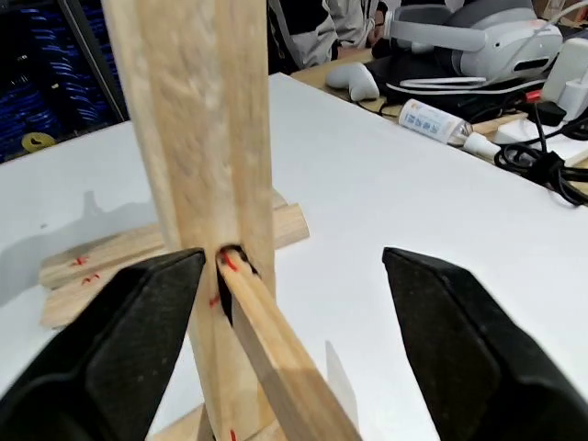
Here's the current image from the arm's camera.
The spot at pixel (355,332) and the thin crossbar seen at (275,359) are 0.14 m apart.
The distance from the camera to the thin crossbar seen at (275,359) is 0.08 m.
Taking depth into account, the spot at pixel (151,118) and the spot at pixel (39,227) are 0.35 m apart.
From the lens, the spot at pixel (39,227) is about 0.32 m away.
